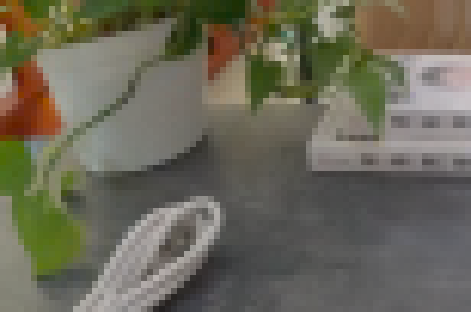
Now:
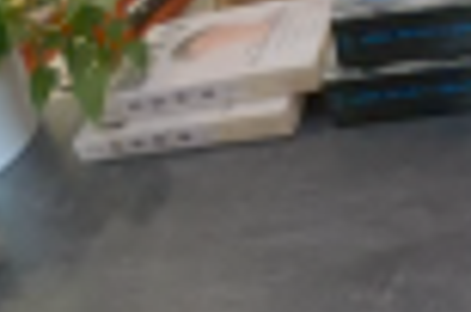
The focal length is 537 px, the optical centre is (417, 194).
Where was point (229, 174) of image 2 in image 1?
out of view
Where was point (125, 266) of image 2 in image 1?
[443, 279]
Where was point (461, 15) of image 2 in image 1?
out of view
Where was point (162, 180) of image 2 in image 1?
[440, 201]
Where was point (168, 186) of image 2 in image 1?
[452, 208]
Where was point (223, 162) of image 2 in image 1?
out of view
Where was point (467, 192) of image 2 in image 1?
out of view
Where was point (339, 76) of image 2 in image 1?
out of view
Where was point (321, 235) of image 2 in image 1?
out of view
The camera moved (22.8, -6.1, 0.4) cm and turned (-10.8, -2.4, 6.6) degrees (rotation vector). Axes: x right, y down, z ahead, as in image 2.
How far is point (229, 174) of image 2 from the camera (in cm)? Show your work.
Same point in image 1: out of view, so can't triangulate
Depth by eye ≈ 37.8 cm
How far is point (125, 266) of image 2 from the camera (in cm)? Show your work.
Same point in image 1: (443, 279)
Lens distortion: too large to triangulate
Depth by eye ≈ 32.1 cm
